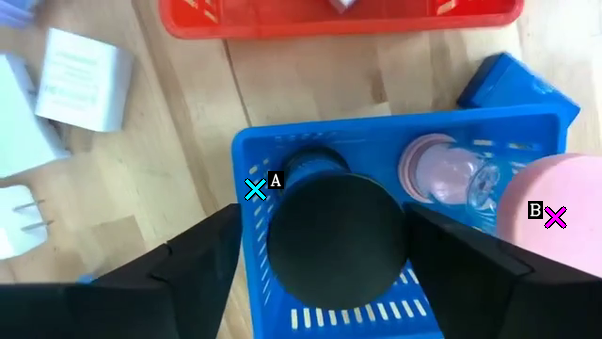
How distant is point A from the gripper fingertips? roughly 2.0 in
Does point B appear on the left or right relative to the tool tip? Point B? right.
